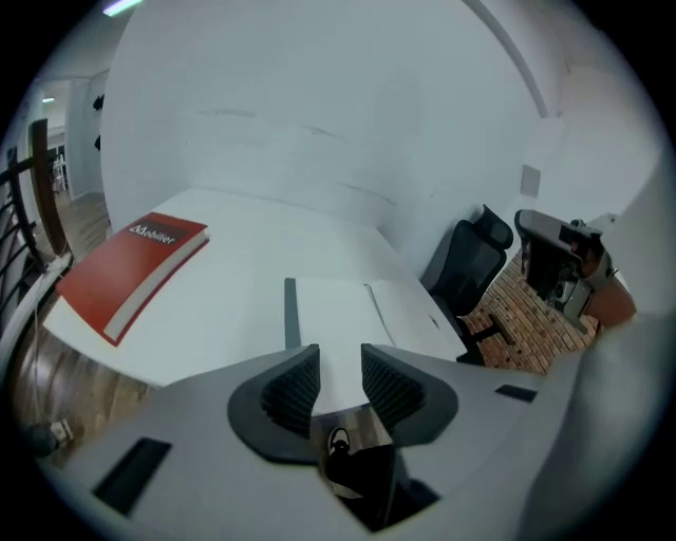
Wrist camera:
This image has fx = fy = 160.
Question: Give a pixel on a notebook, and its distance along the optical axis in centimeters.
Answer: x=349, y=308, 26 cm

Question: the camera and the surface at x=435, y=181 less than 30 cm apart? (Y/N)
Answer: N

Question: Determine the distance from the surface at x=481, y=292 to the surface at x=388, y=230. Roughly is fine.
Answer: A straight line from the surface at x=481, y=292 to the surface at x=388, y=230 would be 81 cm long.

